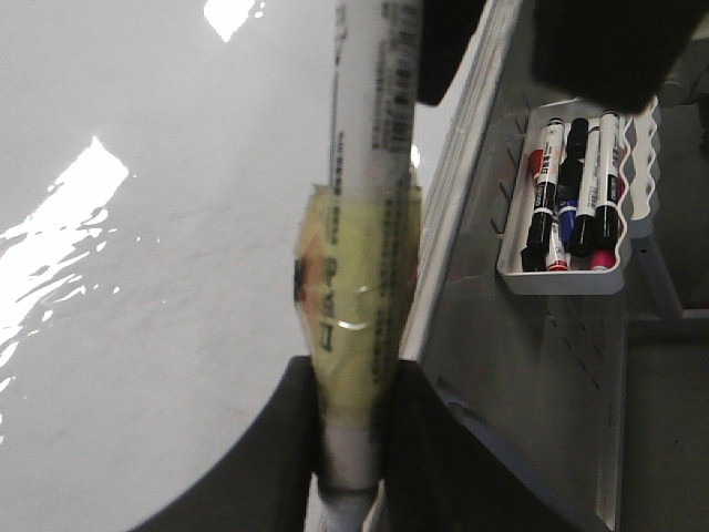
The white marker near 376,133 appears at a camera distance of 8 cm.
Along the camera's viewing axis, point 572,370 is 52 cm out.
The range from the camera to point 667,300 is 91 cm.
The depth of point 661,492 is 84 cm.
